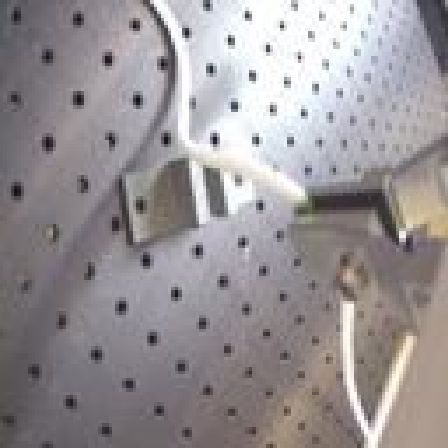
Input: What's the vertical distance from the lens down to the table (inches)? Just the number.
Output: 7.6
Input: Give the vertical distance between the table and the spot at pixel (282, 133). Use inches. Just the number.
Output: 0.0
